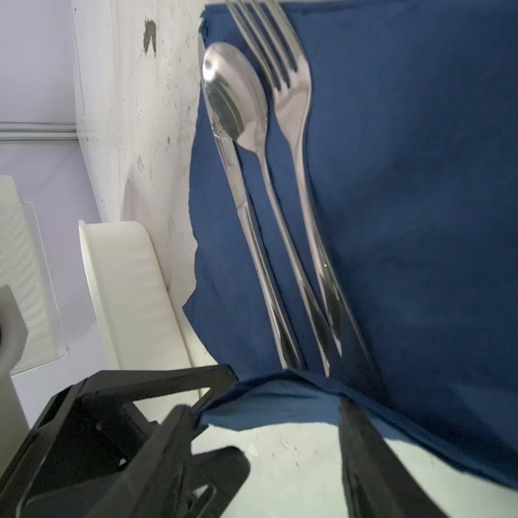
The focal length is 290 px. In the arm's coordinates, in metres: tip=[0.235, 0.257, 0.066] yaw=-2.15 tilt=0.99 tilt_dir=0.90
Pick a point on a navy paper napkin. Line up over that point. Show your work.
Navy paper napkin: at (495, 130)
Spot straight below the gripper: (347, 360)
Offset right in the picture: about 0.028 m
Offset up in the picture: about 0.080 m
Picture right, in the arm's axes = (cos(yaw), sin(yaw)) = (cos(-2.15), sin(-2.15)) = (-0.547, -0.837)
Picture up, in the arm's axes = (-sin(yaw), cos(yaw)) = (0.837, -0.547)
Move = offset right * picture right + offset up * picture up = 0.028 * (-0.547, -0.837) + 0.080 * (0.837, -0.547) = (0.052, -0.067) m
Target = tip + move = (0.235, 0.257) + (0.052, -0.067) = (0.287, 0.190) m
Length of the move = sqrt(0.052^2 + (-0.067)^2) = 0.085 m
Lined up to begin with (within 0.02 m)? 0.085 >= 0.02, so no
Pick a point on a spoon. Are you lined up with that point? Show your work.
Spoon: at (236, 94)
Spot straight below the gripper: (347, 360)
Offset right in the picture: about -0.067 m
Offset up in the picture: about 0.093 m
Picture right, in the arm's axes = (cos(yaw), sin(yaw)) = (cos(-2.15), sin(-2.15)) = (-0.547, -0.837)
Picture up, in the arm's axes = (-sin(yaw), cos(yaw)) = (0.837, -0.547)
Move = offset right * picture right + offset up * picture up = -0.067 * (-0.547, -0.837) + 0.093 * (0.837, -0.547) = (0.114, 0.005) m
Target = tip + move = (0.235, 0.257) + (0.114, 0.005) = (0.349, 0.262) m
Length of the move = sqrt(0.114^2 + 0.005^2) = 0.114 m
Lined up (within 0.02 m)? 0.114 >= 0.02, so no
